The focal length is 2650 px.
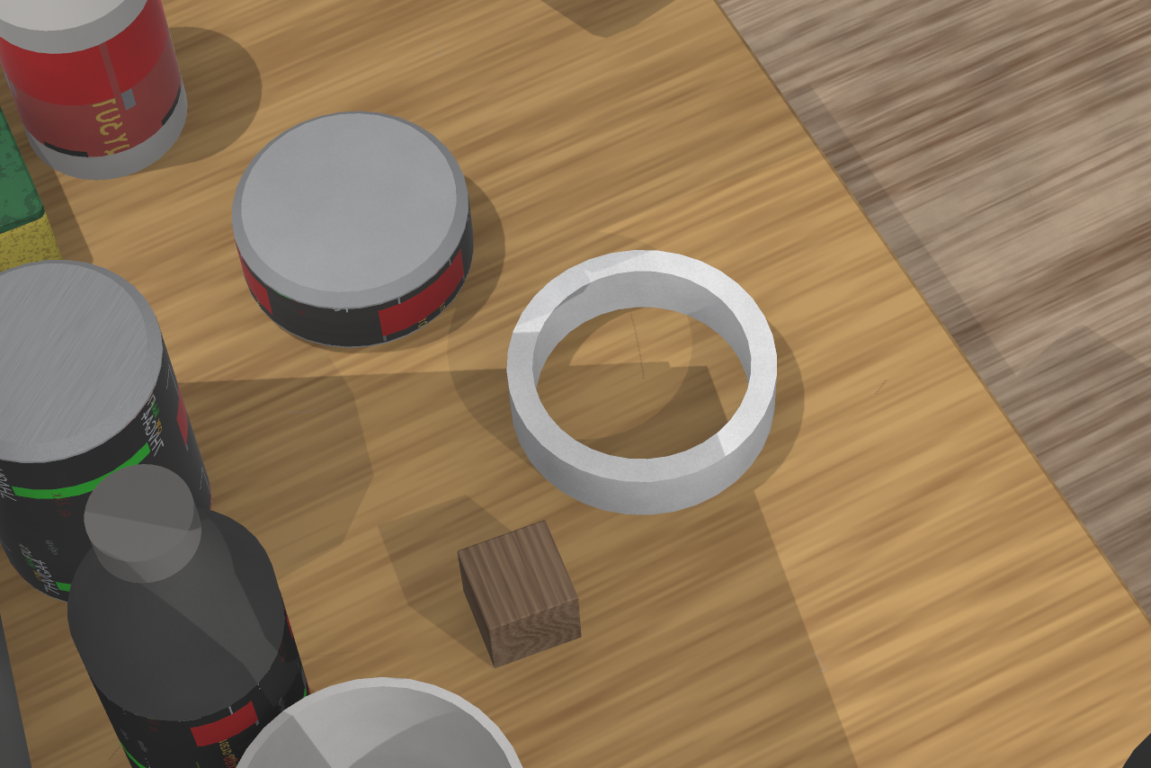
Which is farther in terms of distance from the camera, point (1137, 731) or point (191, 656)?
point (1137, 731)

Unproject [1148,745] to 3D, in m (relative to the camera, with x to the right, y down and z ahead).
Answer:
(0.070, 0.044, 0.322)

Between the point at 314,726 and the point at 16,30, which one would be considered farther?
the point at 16,30

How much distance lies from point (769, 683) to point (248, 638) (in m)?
0.204

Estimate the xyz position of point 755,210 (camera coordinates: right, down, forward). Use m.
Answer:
(0.067, -0.064, 0.979)

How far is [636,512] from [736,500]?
35mm

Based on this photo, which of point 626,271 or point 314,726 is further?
point 626,271

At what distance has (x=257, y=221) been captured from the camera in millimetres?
942

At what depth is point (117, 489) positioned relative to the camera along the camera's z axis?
0.725 meters

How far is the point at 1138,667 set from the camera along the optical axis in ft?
2.891

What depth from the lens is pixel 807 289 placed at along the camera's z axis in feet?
3.152

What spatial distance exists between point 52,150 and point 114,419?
20.2 centimetres

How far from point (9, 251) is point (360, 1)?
177 millimetres

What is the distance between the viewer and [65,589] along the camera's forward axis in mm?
893

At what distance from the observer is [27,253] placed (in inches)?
37.75

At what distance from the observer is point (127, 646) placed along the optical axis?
74.4cm

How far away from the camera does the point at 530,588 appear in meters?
0.869
